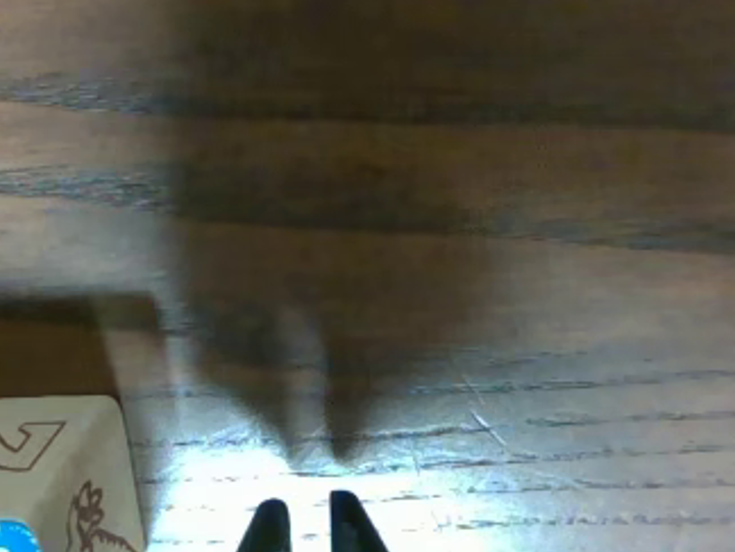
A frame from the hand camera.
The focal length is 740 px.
Input: depth from camera for the surface at (361,546)
Tell me briefly.
Output: The camera is 8.0 cm from the surface at (361,546).
Input: distance from the surface at (361,546) to the surface at (595,516)? Tell me briefly.
Output: Estimated: 4.4 cm.
Input: Tell me how far into the scene the surface at (293,166) sits, measured from the camera. Tell me briefly.
Output: 9.4 cm or so.
